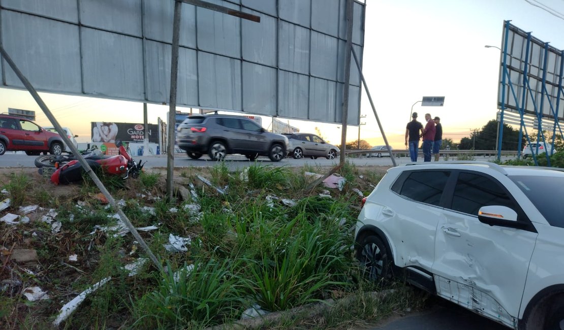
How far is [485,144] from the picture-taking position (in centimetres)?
7431

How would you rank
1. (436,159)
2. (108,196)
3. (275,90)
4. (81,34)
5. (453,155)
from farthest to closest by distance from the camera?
(453,155), (436,159), (275,90), (81,34), (108,196)

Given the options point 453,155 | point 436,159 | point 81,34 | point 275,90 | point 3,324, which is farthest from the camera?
point 453,155

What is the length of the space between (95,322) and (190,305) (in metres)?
1.00

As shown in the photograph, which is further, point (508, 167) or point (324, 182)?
point (324, 182)

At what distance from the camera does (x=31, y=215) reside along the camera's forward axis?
4.70 meters

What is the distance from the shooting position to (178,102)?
237 inches

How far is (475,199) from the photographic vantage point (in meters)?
3.15

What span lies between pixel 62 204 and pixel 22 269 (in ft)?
4.28

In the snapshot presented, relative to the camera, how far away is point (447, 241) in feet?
10.4

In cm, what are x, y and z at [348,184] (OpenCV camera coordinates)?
(151, 43, 790)

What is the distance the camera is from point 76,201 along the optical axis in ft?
17.3

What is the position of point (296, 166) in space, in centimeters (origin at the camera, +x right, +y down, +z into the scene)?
(42, 4, 978)

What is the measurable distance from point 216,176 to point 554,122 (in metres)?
18.0

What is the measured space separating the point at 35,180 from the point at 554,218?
667 cm

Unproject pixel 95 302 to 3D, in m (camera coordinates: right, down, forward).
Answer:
(-1.90, 1.40, 3.54)

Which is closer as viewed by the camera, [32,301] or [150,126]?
[32,301]

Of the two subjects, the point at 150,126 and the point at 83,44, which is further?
the point at 150,126

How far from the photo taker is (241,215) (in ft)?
17.1

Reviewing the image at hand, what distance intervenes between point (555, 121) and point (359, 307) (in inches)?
679

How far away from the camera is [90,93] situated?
523 cm

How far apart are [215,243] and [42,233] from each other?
7.26ft

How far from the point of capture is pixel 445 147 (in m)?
62.3
